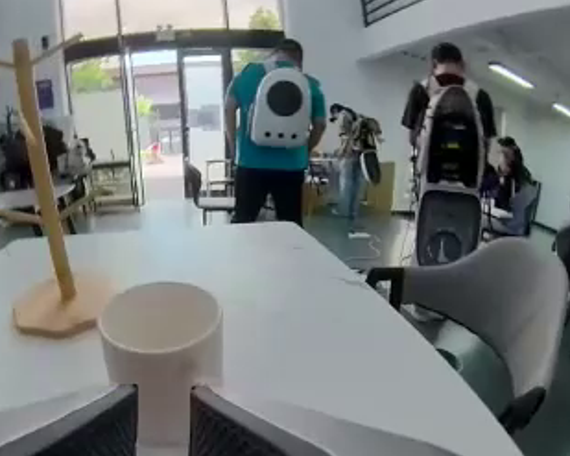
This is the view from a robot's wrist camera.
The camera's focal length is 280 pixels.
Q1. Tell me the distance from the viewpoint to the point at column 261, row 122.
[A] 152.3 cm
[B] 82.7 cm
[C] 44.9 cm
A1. A

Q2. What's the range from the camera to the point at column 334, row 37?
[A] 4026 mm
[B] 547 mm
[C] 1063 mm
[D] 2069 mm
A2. A

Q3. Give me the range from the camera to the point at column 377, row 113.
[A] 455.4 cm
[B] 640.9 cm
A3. A

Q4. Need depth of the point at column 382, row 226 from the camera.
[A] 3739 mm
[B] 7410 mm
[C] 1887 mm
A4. A

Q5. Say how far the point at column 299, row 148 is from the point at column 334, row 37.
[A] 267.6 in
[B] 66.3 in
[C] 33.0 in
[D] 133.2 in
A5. D

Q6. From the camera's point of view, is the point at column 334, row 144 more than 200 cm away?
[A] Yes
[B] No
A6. A

